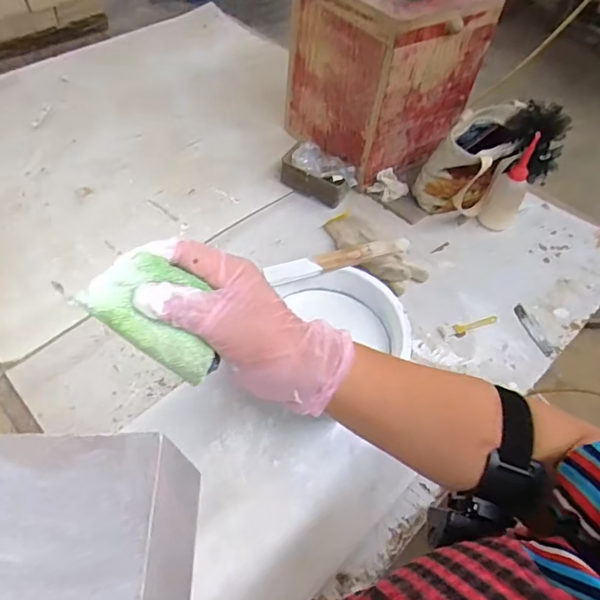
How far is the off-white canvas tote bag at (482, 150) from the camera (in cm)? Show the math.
Edge pixels: (412, 194), (570, 116)
Actual size parallel to the image plane ≈ 31.1 cm
Size in pixels = √((570 - 412)² + (194 - 116)²) = 176 px
Focal length ≈ 490 px
Distance from the camera = focal length × actual size / size in pixels = 490 × 31.1 / 176 = 86.6 cm
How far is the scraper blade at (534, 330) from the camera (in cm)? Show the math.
Edge pixels: (516, 305), (551, 356)
Actual size parallel to the image plane ≈ 9.6 cm
Size in pixels = √((551 - 516)² + (356 - 305)²) = 62 px
Distance from the camera = focal length × actual size / size in pixels = 490 × 9.6 / 62 = 75.9 cm
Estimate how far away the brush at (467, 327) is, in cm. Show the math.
Edge pixels: (439, 333), (497, 320)
Actual size parallel to the image plane ≈ 9.1 cm
Size in pixels = √((497 - 439)² + (333 - 320)²) = 59 px
Distance from the camera = focal length × actual size / size in pixels = 490 × 9.1 / 59 = 75.6 cm
